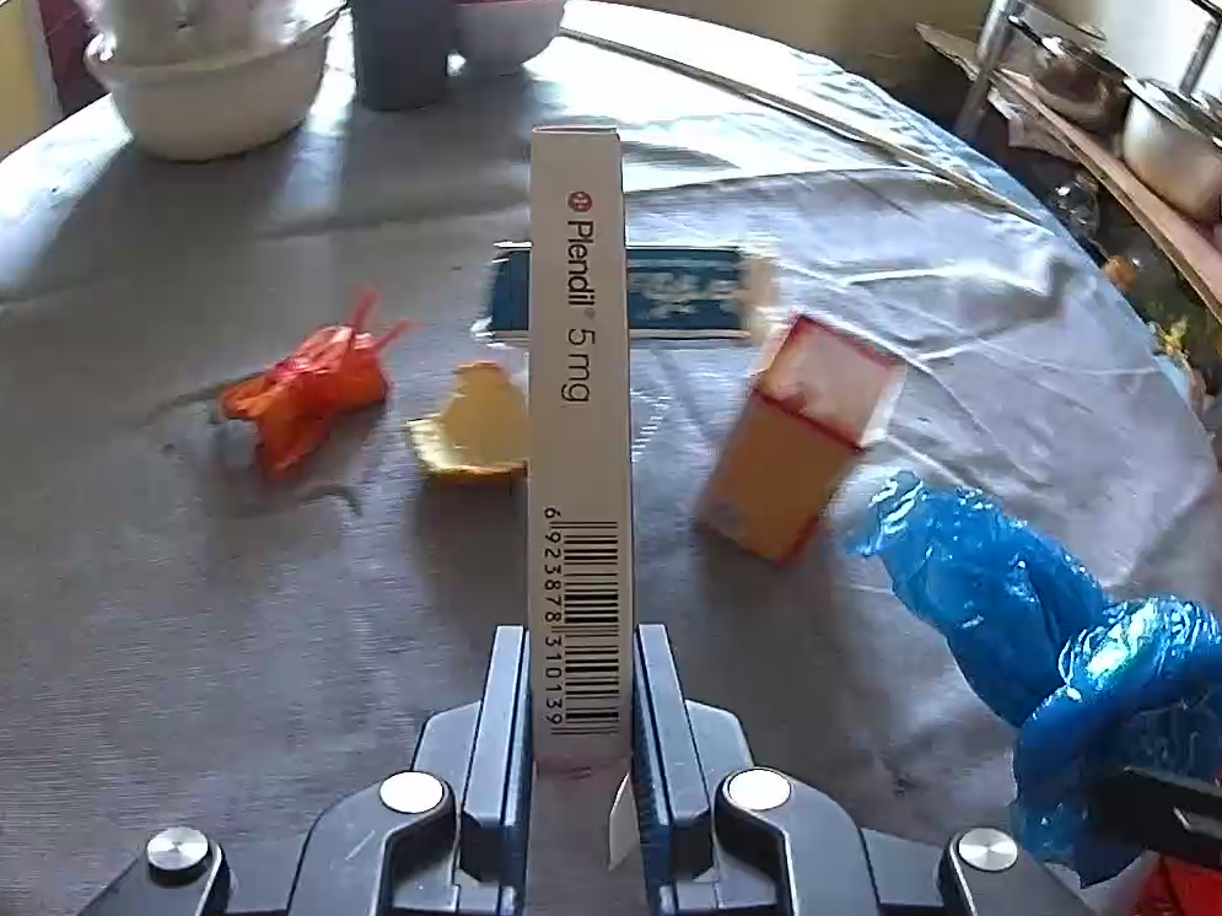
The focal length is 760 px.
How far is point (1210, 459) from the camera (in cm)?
35.7
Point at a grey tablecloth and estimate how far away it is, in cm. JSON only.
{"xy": [143, 596], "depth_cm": 24.7}
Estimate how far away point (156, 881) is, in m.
0.061
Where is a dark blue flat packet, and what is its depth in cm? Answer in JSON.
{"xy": [683, 301], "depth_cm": 25.4}
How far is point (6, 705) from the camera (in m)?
0.209
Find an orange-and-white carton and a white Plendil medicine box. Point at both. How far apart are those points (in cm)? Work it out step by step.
Orange-and-white carton: pixel (800, 436), depth ≈ 24.1 cm
White Plendil medicine box: pixel (581, 399), depth ≈ 11.1 cm
Offset in the image plane ≈ 7.4 cm
Depth offset = 24.1 - 11.1 = 13.0 cm
Total distance = √(offset in the image plane² + depth offset²) = √(7.4² + 13.0²) = 15.0 cm
